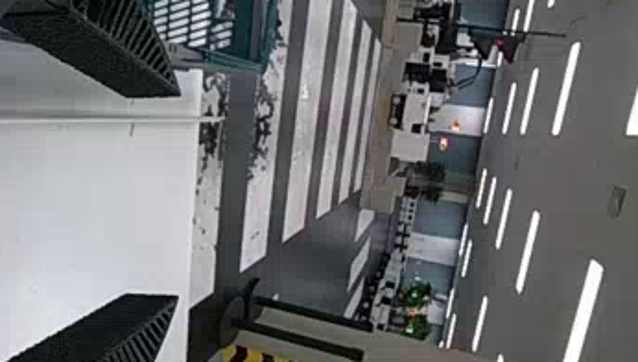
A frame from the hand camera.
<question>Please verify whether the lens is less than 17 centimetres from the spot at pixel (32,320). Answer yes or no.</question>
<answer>no</answer>
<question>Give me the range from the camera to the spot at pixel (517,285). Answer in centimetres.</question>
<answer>approximately 614 centimetres</answer>
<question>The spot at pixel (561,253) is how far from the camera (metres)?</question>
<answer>approximately 4.58 metres</answer>
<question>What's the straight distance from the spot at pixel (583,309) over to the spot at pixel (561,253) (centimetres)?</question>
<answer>approximately 105 centimetres</answer>
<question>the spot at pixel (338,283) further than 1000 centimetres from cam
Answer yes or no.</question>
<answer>no</answer>
